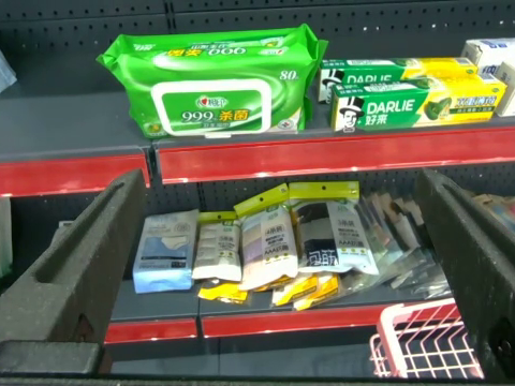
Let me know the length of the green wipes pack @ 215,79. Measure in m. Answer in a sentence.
Taking its longest dimension, the green wipes pack @ 215,79 measures about 0.180 m.

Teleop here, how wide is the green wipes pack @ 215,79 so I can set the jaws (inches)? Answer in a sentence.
Measured across, the green wipes pack @ 215,79 comes to 4.1 in.

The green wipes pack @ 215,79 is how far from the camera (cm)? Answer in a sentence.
From the lens, the green wipes pack @ 215,79 is about 33.1 cm away.

